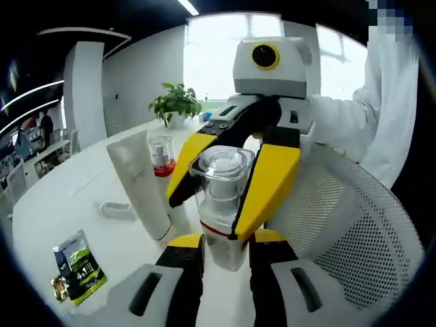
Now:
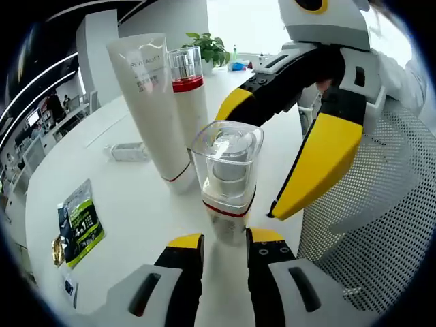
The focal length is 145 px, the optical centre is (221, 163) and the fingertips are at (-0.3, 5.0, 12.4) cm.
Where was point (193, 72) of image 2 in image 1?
[169, 159]
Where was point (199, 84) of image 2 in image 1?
[173, 169]
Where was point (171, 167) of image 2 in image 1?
[157, 228]
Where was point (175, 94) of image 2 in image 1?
[155, 176]
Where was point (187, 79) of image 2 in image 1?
[164, 166]
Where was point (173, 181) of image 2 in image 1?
[160, 240]
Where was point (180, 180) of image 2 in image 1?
[165, 239]
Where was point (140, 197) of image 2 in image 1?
[133, 251]
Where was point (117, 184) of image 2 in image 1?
[111, 239]
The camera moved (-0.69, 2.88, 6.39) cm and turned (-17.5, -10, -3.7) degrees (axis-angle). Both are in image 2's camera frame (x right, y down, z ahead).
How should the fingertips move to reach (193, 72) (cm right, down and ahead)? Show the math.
Match in image 1: (169, 159)
Lens distortion: too large to triangulate
Depth ≈ 13.1 cm
Right of the camera ≈ -3.0 cm
Down from the camera ≈ -9.8 cm
Offset = (right, down, depth) - fingertips = (-3.0, -9.8, 13.1) - (-0.3, 5.0, 12.4) = (-2.7, -14.8, 0.7) cm
Between the fingers? no
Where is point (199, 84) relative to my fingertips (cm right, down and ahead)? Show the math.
Match in image 1: (173, 169)
Lens distortion: too large to triangulate
Depth ≈ 14.1 cm
Right of the camera ≈ -2.4 cm
Down from the camera ≈ -8.8 cm
Offset = (right, down, depth) - fingertips = (-2.4, -8.8, 14.1) - (-0.3, 5.0, 12.4) = (-2.1, -13.8, 1.7) cm
Between the fingers? no
